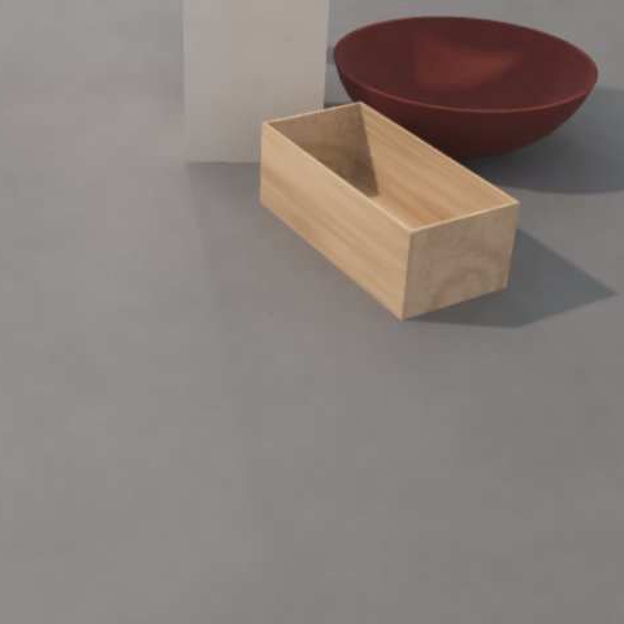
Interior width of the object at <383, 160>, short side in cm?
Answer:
5.7
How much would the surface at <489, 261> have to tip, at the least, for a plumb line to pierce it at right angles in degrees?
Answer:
90
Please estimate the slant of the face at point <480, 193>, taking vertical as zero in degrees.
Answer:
0
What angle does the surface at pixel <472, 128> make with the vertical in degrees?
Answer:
26
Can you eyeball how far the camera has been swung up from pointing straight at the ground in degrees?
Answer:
57
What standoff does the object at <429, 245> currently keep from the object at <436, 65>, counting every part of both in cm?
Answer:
1.4
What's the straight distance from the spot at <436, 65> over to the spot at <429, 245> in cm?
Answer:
26.1
